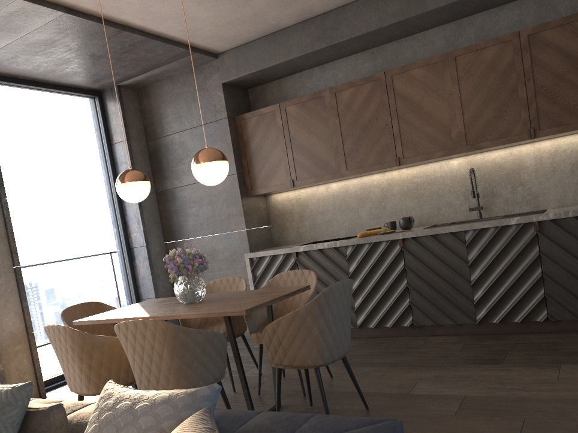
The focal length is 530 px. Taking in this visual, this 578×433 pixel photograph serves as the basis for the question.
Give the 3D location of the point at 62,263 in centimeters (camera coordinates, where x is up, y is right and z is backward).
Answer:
(-47, -231, -534)

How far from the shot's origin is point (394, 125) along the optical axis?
4937 millimetres

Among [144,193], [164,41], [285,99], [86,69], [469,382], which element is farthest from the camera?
[285,99]

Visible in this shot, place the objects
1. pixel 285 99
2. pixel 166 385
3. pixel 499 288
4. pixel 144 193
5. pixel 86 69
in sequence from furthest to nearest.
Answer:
1. pixel 285 99
2. pixel 86 69
3. pixel 499 288
4. pixel 144 193
5. pixel 166 385

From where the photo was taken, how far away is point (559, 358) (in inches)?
139

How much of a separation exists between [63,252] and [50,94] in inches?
64.7

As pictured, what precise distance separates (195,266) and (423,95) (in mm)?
2638

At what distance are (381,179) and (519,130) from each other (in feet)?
4.58

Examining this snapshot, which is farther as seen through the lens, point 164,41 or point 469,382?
point 164,41

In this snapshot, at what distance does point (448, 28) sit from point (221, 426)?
4439mm

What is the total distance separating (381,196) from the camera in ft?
17.8

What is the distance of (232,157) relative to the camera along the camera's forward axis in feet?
18.7

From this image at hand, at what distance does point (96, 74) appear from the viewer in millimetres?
5535

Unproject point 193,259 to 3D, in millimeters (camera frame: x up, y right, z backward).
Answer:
(-287, -631, -3496)

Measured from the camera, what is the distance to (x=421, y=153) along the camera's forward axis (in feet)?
15.9

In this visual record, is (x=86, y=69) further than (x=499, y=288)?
Yes

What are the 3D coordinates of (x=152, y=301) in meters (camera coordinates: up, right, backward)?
(-0.66, -1.06, -4.05)

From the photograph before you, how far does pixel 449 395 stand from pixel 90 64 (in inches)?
172

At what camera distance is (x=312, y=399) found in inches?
137

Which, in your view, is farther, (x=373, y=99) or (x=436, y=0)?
(x=373, y=99)

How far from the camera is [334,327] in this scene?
289 centimetres

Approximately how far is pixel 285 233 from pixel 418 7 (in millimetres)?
2628

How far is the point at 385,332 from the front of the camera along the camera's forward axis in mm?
4883
